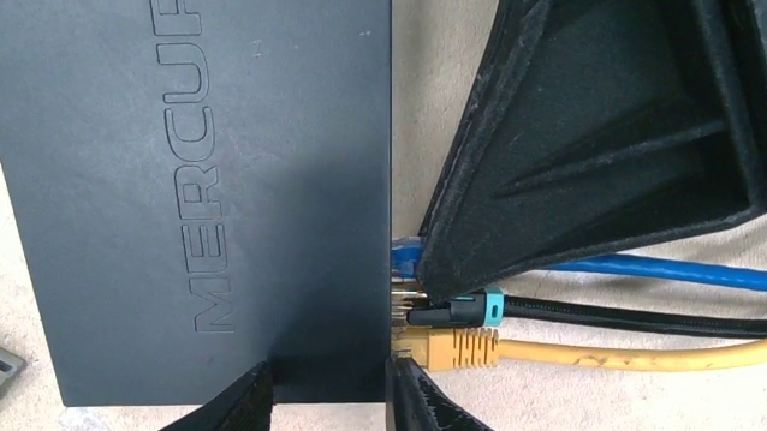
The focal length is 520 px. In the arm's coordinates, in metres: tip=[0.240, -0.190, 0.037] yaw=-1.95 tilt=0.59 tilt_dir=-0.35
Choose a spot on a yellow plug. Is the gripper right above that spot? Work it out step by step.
Yellow plug: at (443, 349)
Where the gripper would land: (336, 364)
Error right in the image ≈ 0.032 m
Error up in the image ≈ 0.002 m
Image right, in the arm's axes = (cos(yaw), sin(yaw)) = (cos(-1.95), sin(-1.95)) = (-0.370, -0.929)
Image up, in the arm's axes = (-sin(yaw), cos(yaw)) = (0.929, -0.370)
Move = error right · image right + error up · image up = 0.032 · (-0.370, -0.929) + 0.002 · (0.929, -0.370) = (-0.010, -0.030) m
New position = tip + move = (0.240, -0.190) + (-0.010, -0.030) = (0.230, -0.220) m
Length of the move = √((-0.010)² + (-0.030)²) = 0.032 m
Lined up (within 0.02 m)? 0.032 ≥ 0.02, so no
